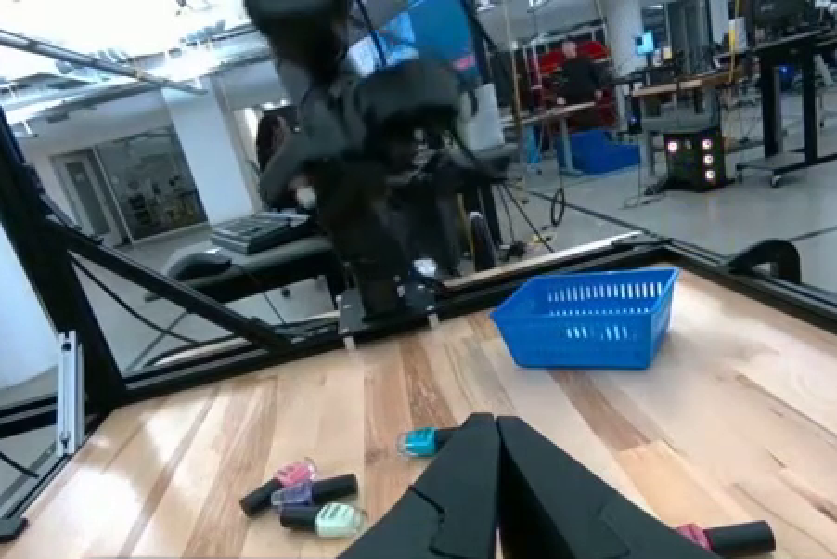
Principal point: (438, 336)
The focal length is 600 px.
Prompt: Taking the point where the gripper's fingers meet when closed as the origin, give the x, y, z location of the bottle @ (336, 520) in mm along the camera axes, x forward, y left, z up.
Response: 290, 80, -105

